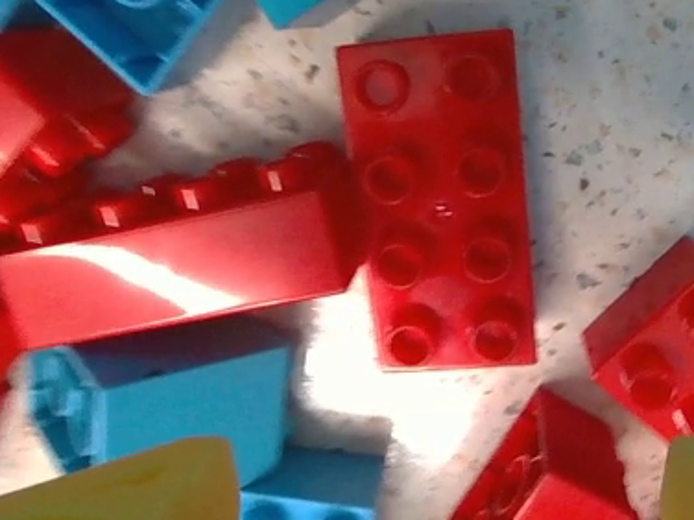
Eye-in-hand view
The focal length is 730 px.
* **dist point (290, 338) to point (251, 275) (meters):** 0.040
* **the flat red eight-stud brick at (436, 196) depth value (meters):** 0.131
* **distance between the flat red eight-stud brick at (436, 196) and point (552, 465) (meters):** 0.054
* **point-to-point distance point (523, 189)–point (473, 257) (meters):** 0.016
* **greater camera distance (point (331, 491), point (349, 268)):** point (331, 491)
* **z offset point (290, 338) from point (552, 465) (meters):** 0.034
